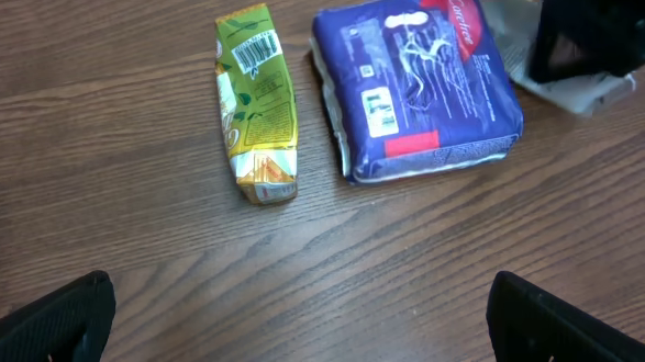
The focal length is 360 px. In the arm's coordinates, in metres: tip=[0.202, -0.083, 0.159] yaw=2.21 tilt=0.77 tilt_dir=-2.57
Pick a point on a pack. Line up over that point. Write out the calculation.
Pack: at (415, 77)
Spot straight below the gripper: (278, 283)
Offset right in the image ~ 0.090 m
Offset up in the image ~ 0.134 m
Image right, in the arm's axes = (cos(yaw), sin(yaw)) = (cos(2.21), sin(2.21)) = (-0.597, 0.803)
Image up, in the arm's axes = (-sin(yaw), cos(yaw)) = (-0.803, -0.597)
Move = offset right * image right + offset up * image up = 0.090 * (-0.597, 0.803) + 0.134 * (-0.803, -0.597) = (-0.161, -0.008) m
Target = tip + move = (0.202, -0.083) + (-0.161, -0.008) = (0.041, -0.091) m
Length of the move = sqrt((-0.161)**2 + (-0.008)**2) = 0.161 m
Lined up before moving (within 0.02 m)? 0.161 >= 0.02, so no
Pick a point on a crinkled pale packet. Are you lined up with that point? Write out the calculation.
Crinkled pale packet: at (586, 91)
Spot straight below the gripper: (278, 283)
Offset right in the image ~ 0.237 m
Offset up in the image ~ 0.144 m
Image right, in the arm's axes = (cos(yaw), sin(yaw)) = (cos(2.21), sin(2.21)) = (-0.597, 0.803)
Image up, in the arm's axes = (-sin(yaw), cos(yaw)) = (-0.803, -0.597)
Move = offset right * image right + offset up * image up = 0.237 * (-0.597, 0.803) + 0.144 * (-0.803, -0.597) = (-0.257, 0.104) m
Target = tip + move = (0.202, -0.083) + (-0.257, 0.104) = (-0.055, 0.021) m
Length of the move = sqrt((-0.257)**2 + 0.104**2) = 0.277 m
Lined up (within 0.02 m)? 0.277 >= 0.02, so no
